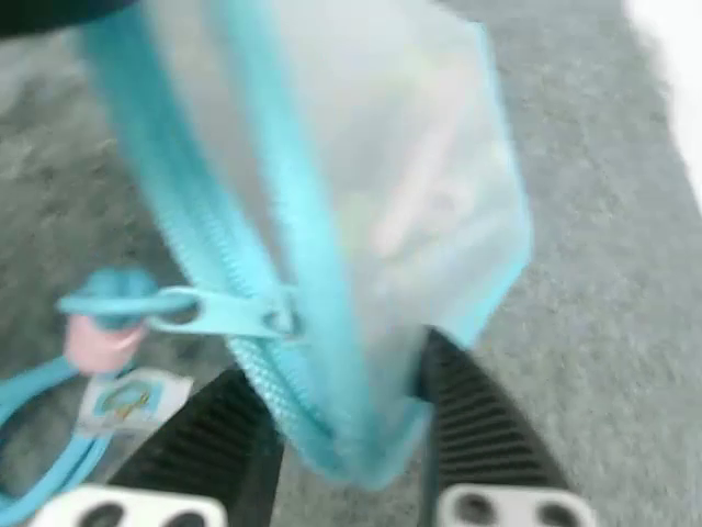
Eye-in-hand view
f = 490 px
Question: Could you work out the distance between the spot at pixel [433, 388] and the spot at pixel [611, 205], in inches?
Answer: roughly 10.3 in

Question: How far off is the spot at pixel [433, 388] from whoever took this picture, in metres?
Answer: roughly 0.106 m

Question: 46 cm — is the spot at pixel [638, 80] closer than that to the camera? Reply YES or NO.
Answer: YES

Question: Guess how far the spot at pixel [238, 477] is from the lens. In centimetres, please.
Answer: roughly 8.4 cm

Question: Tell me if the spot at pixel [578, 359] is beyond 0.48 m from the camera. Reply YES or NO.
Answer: NO

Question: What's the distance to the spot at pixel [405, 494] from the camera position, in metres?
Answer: roughly 0.225 m

